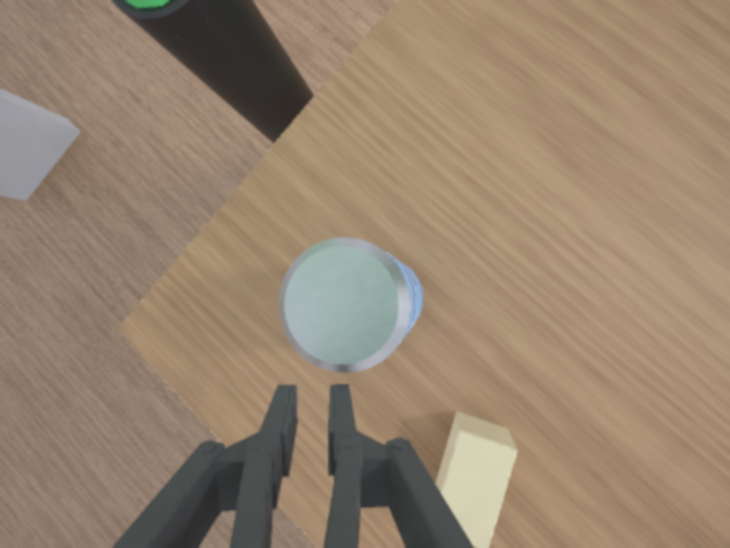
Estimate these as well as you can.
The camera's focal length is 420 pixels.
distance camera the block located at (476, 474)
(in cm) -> 24.2 cm
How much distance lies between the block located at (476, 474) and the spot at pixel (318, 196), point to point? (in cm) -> 20.6 cm
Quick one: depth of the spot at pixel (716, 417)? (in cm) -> 25.7 cm
